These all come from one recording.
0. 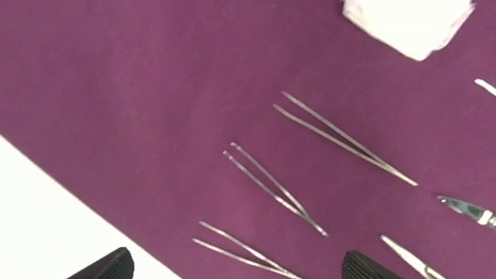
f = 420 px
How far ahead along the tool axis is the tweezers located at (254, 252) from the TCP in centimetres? 10.0 centimeters or so.
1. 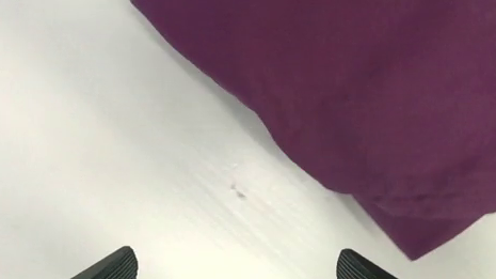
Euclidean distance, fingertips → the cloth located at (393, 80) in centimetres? It's 11.6 centimeters.
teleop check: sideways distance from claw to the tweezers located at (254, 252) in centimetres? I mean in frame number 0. 1.2 centimeters to the right, roughly.
